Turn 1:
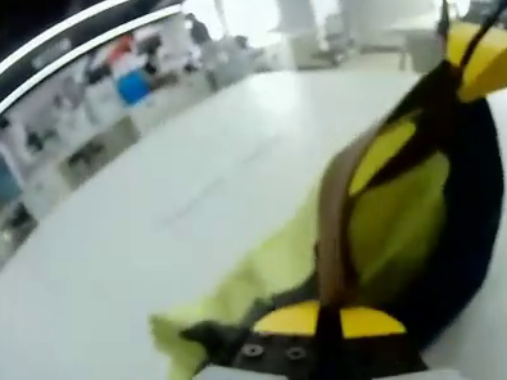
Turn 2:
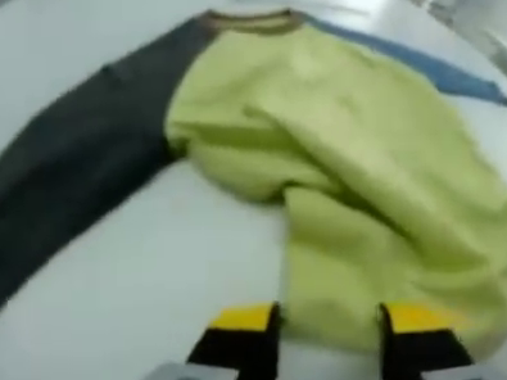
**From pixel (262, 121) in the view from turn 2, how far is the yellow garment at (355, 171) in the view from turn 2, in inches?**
2.5

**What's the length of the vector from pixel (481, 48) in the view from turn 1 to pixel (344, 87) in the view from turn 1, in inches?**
25.6

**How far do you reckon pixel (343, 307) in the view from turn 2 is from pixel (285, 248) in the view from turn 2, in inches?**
1.7

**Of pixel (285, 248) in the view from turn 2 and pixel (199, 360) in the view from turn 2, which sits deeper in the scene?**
pixel (285, 248) in the view from turn 2

